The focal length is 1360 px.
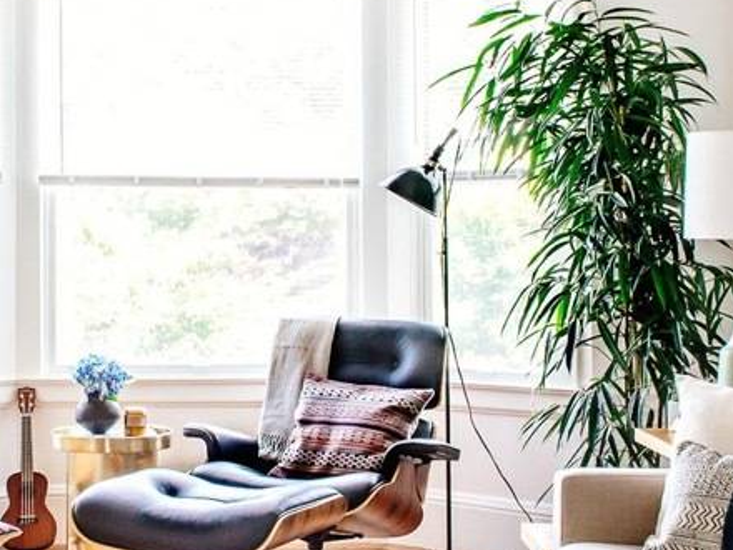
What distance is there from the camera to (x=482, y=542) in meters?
5.21

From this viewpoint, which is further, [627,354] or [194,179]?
[194,179]

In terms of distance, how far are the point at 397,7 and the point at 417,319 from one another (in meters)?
1.24

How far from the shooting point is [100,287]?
5450 mm

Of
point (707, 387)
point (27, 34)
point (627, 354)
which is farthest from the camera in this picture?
point (27, 34)

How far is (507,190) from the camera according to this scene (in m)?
5.20

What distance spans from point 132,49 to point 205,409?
149 cm

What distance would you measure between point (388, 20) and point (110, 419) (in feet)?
6.30

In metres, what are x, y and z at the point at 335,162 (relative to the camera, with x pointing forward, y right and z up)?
(5.48, -0.13, 0.45)

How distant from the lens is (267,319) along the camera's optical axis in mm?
5504

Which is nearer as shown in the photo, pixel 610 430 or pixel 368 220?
pixel 610 430

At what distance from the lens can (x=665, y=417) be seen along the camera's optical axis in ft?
14.7

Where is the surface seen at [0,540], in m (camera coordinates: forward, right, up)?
(4.78, -1.31, -0.95)

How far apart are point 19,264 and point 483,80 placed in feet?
6.47

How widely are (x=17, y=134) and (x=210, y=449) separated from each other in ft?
5.09

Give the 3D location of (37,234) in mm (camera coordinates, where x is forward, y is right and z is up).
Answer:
(5387, -1329, 164)

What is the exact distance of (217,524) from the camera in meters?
4.03

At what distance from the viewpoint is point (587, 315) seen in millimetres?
4359

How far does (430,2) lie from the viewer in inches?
211

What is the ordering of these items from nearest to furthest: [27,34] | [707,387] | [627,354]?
[707,387] → [627,354] → [27,34]

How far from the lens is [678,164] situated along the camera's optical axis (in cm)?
442

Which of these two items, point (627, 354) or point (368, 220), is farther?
point (368, 220)

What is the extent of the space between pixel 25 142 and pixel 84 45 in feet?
1.50
